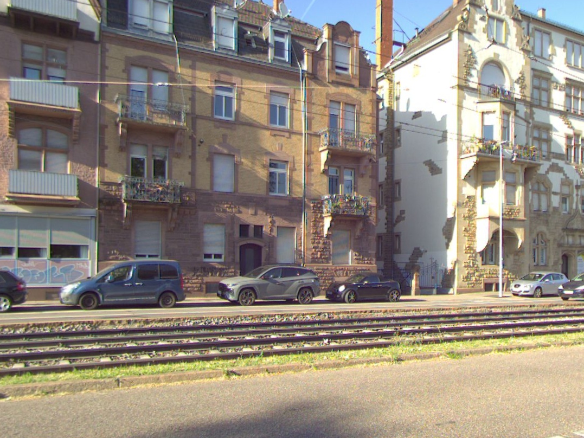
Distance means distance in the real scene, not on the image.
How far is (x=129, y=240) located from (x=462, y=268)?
19932 mm

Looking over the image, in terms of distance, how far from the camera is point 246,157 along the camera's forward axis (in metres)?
27.8

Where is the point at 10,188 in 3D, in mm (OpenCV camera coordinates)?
(-11186, -1118, 22652)

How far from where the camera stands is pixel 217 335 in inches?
464

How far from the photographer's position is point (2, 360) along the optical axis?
8854 millimetres

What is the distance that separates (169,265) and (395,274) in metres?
21.3

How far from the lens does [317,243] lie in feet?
94.7

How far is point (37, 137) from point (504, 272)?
1097 inches

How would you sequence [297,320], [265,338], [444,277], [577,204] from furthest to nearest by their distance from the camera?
[577,204] → [444,277] → [297,320] → [265,338]

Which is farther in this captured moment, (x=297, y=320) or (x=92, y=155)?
(x=92, y=155)

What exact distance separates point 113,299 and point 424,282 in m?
21.7

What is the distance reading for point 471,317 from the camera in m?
15.3

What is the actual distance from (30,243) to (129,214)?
411 centimetres

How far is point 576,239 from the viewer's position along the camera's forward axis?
38522 mm

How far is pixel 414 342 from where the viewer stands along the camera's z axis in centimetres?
886

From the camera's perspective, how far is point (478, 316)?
1551 cm

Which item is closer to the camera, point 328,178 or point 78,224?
point 78,224

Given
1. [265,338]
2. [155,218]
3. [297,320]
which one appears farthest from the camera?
[155,218]

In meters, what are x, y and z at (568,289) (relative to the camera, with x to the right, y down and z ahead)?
(13.94, 3.37, 25.65)

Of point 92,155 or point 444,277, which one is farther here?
point 444,277

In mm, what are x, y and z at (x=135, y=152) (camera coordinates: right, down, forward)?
(-7104, -2874, 25609)

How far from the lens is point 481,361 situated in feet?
24.4

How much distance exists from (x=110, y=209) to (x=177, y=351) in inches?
642
